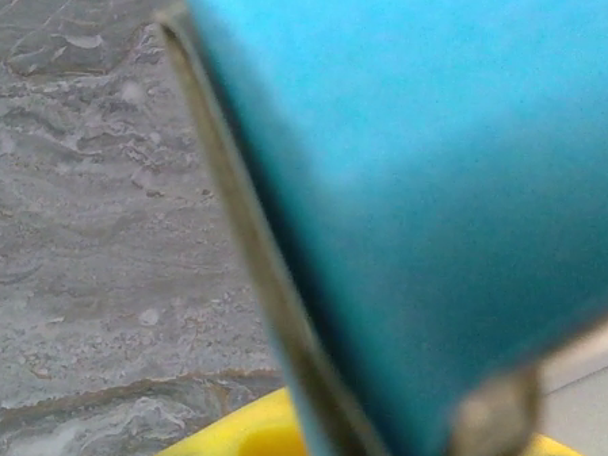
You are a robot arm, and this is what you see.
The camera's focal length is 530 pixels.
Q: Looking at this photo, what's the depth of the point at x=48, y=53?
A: Looks like 42.1 cm.
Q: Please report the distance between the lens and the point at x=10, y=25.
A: The depth is 43.8 cm.
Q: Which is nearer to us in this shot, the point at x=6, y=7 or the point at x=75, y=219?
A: Should be the point at x=75, y=219.
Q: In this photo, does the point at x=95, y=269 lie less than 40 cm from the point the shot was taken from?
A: Yes.
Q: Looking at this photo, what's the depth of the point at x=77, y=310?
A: The point at x=77, y=310 sits about 32.4 cm away.
